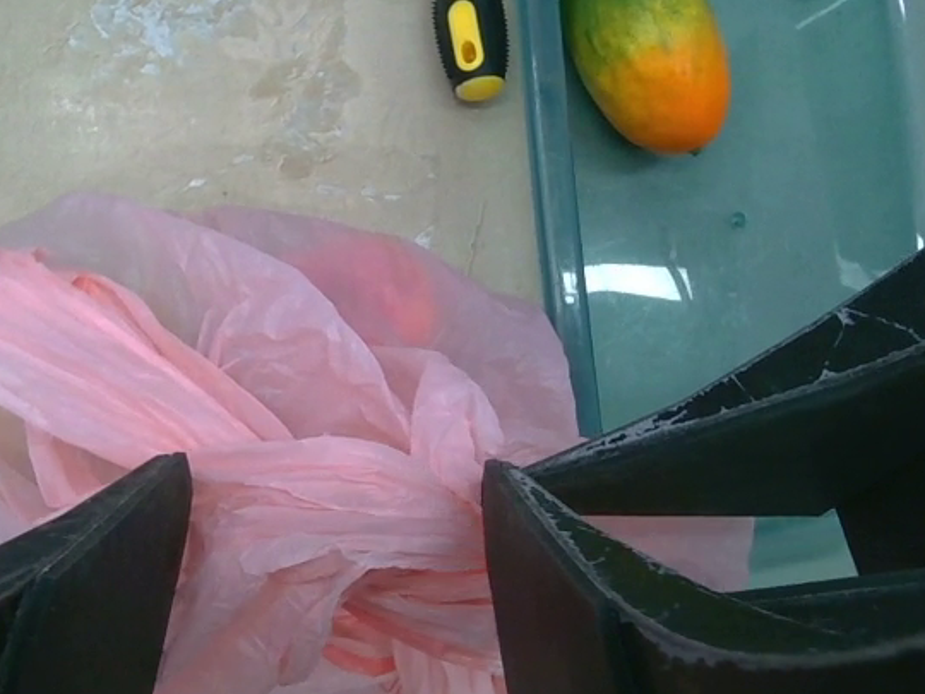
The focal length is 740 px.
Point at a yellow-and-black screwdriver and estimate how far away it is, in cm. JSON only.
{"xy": [466, 12], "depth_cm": 30.6}
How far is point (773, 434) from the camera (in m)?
0.130
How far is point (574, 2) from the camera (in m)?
0.296
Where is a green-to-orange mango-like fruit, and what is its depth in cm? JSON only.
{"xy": [648, 29], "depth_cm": 28.1}
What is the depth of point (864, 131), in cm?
35.5
